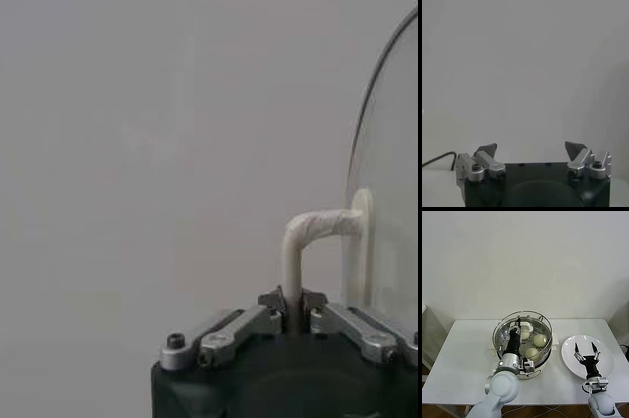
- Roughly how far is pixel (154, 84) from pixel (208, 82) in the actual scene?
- They're about 78 millimeters apart.
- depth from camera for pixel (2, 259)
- Pixel (2, 259) sits about 591 millimeters away.
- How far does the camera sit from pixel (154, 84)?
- 561 millimeters or so.
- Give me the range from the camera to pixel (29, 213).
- Estimated at 586 millimeters.
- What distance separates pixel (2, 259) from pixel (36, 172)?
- Best guess: 135 millimeters.
